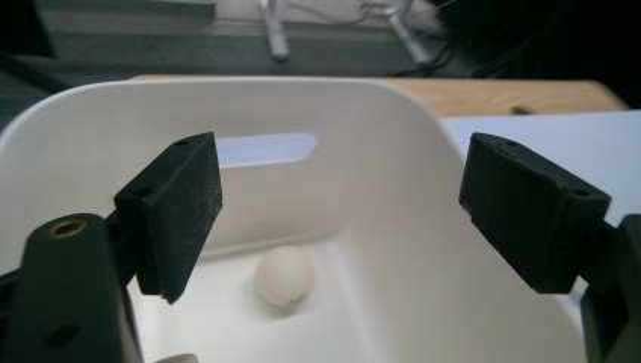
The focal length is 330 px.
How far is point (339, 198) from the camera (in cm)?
24.6
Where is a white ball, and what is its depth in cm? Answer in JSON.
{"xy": [286, 268], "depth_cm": 24.9}
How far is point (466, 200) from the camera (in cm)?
10.6
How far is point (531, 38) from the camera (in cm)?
138.3
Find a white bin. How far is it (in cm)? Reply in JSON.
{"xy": [340, 180], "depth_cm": 23.1}
